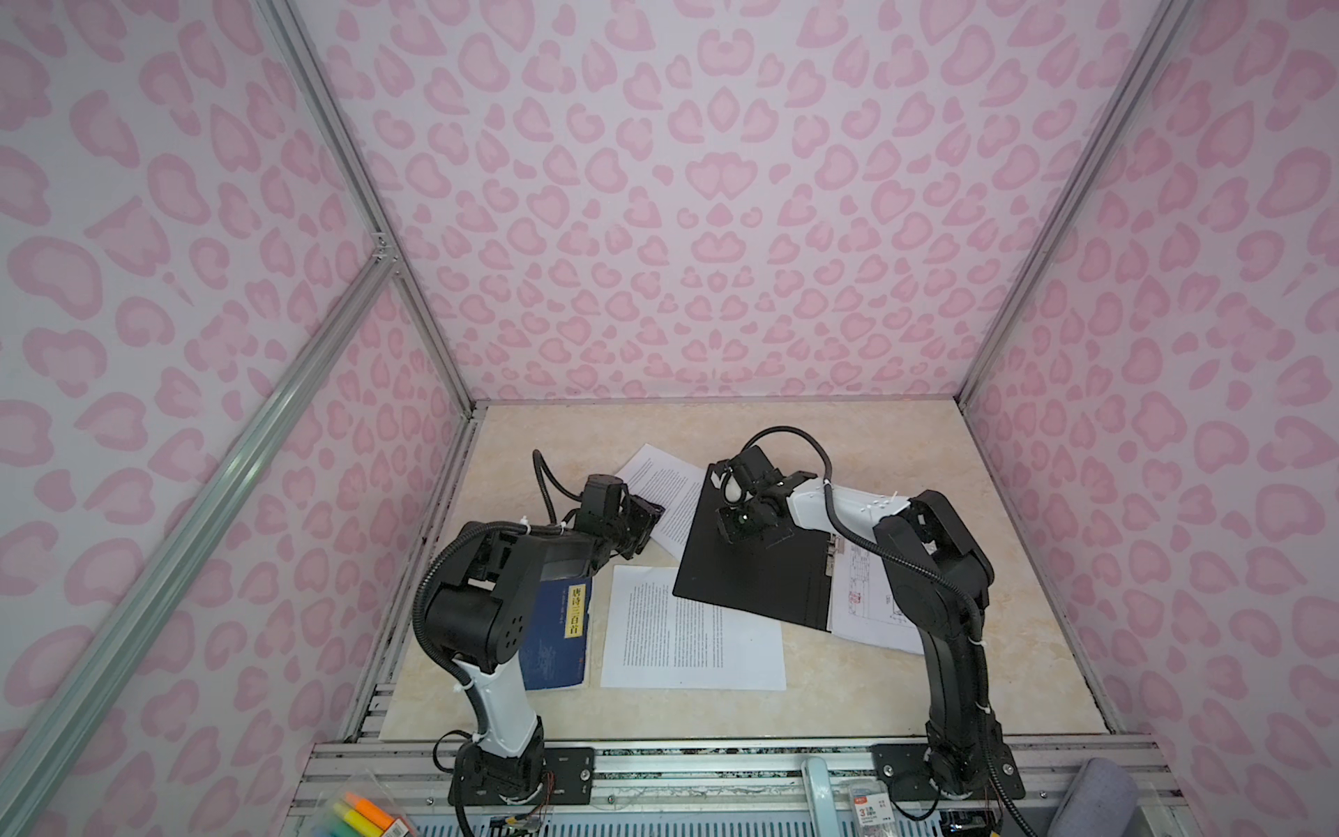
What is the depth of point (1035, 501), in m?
1.04
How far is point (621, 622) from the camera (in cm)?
90.0
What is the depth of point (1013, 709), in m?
0.80
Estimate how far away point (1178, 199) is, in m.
0.73
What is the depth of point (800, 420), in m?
1.20
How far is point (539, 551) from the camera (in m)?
0.54
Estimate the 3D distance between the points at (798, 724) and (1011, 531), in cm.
58.6
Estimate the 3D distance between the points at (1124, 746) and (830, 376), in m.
0.82
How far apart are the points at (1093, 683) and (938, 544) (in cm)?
54.8
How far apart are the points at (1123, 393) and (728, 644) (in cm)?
75.4
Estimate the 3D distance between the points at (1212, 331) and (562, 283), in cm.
101.9
